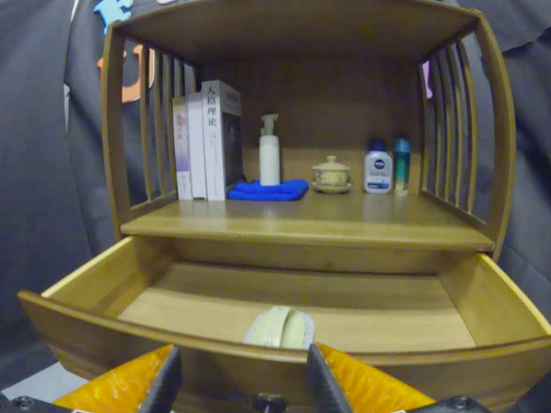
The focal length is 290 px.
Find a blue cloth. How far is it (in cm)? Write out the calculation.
Location: (248, 189)
Opposite edges: (230, 189), (306, 189)
Apparent size = 306 - 230 = 76 px
Actual size ≈ 14.8 cm
Distance from the camera = focal length · actual size / apparent size = 290 · 14.8 / 76 = 56.5 cm
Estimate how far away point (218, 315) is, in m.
0.374
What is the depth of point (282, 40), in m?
0.443
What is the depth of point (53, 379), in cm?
72.7
